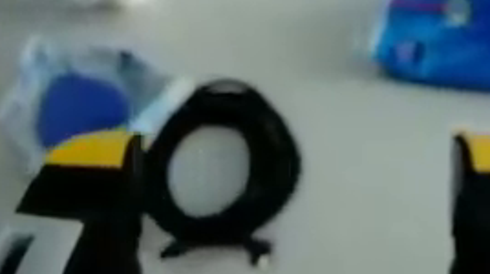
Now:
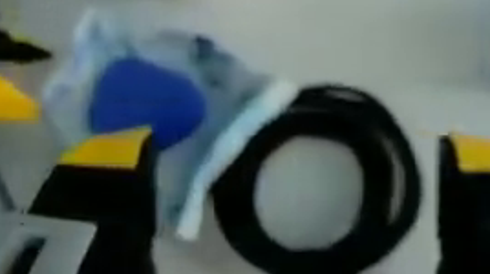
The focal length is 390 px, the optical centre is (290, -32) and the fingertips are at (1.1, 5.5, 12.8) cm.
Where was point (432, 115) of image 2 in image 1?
[307, 103]
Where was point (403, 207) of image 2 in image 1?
[285, 177]
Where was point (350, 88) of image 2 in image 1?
[236, 82]
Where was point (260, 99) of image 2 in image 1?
[164, 95]
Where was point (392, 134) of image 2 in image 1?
[272, 118]
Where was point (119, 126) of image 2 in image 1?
[85, 130]
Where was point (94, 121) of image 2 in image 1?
[42, 130]
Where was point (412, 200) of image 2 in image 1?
[292, 171]
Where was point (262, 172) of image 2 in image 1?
[174, 157]
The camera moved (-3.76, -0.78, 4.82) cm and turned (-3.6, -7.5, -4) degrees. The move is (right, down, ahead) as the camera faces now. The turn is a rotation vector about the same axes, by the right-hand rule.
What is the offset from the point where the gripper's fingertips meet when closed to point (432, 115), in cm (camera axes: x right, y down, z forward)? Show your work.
Match in image 1: (307, 103)
Lens distortion: too large to triangulate
Depth: about 18.7 cm
Right of the camera: about 7.6 cm
Down from the camera: about 7.8 cm
From the fingertips = (right, down, depth) - fingertips = (7.6, 7.8, 18.7) - (1.1, 5.5, 12.8) = (6.5, 2.3, 5.9) cm
Would closing now pinch that exact spot? no
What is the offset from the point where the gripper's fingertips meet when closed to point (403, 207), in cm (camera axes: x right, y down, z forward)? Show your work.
Match in image 1: (285, 177)
Lens distortion: too large to triangulate
Depth: about 15.0 cm
Right of the camera: about 5.2 cm
Down from the camera: about 11.0 cm
From the fingertips = (right, down, depth) - fingertips = (5.2, 11.0, 15.0) - (1.1, 5.5, 12.8) = (4.1, 5.5, 2.2) cm
Would closing now pinch that exact spot? no
